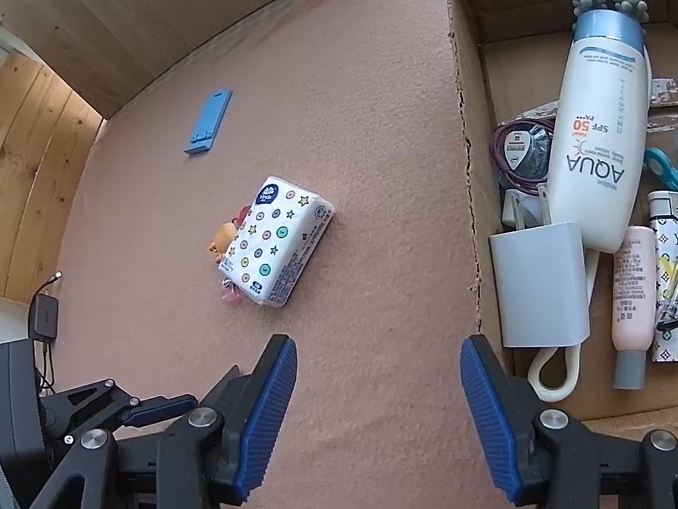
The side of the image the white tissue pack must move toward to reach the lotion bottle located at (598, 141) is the right.
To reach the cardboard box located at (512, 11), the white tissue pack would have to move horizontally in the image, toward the right.
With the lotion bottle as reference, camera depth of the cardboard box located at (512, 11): farther.
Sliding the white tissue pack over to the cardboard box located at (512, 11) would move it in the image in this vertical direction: up.
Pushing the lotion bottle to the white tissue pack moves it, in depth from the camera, farther
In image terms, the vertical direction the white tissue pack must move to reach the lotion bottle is up.
